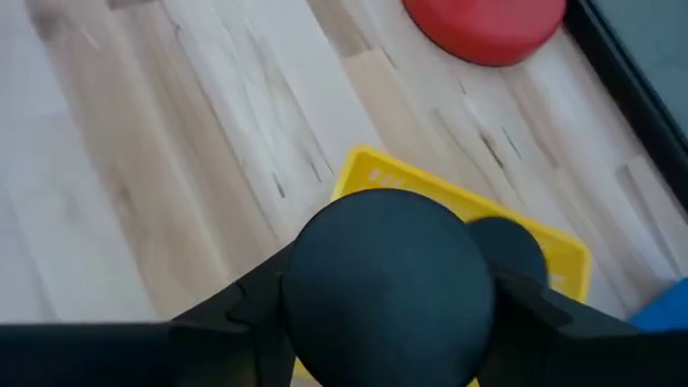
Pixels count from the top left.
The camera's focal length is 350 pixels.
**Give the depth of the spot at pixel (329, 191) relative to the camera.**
Roughly 235 millimetres

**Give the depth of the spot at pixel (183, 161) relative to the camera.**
Roughly 218 millimetres

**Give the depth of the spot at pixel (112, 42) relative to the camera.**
Roughly 226 millimetres

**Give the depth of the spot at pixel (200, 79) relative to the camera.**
Roughly 233 millimetres

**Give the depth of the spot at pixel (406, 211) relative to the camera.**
Roughly 78 millimetres

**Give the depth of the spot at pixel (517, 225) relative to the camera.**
Roughly 142 millimetres

